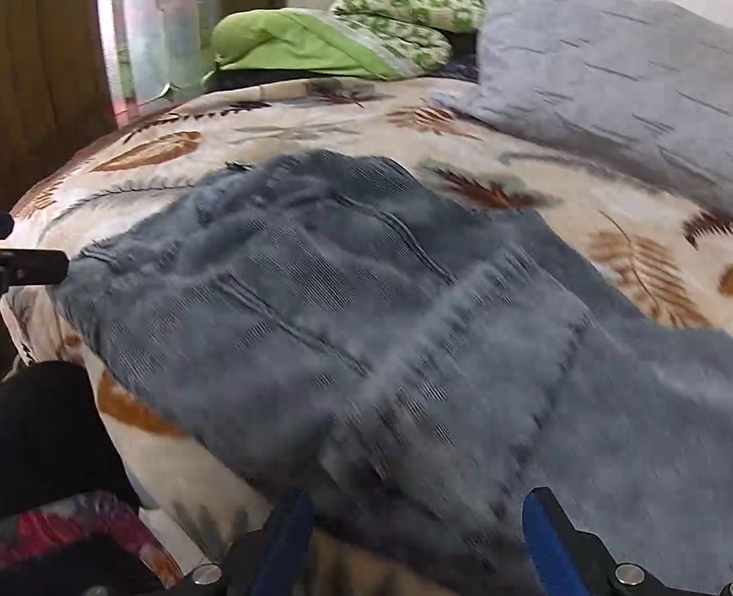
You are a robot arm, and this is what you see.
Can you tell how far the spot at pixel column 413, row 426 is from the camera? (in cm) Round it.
Around 15 cm
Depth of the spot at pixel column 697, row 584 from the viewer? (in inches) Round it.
Around 4 in
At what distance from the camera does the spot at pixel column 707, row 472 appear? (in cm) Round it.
Around 12 cm
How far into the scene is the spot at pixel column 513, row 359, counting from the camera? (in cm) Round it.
Around 17 cm
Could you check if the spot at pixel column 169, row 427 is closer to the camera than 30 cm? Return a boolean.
True
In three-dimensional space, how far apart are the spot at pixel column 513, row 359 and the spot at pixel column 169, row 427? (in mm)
Around 177 mm
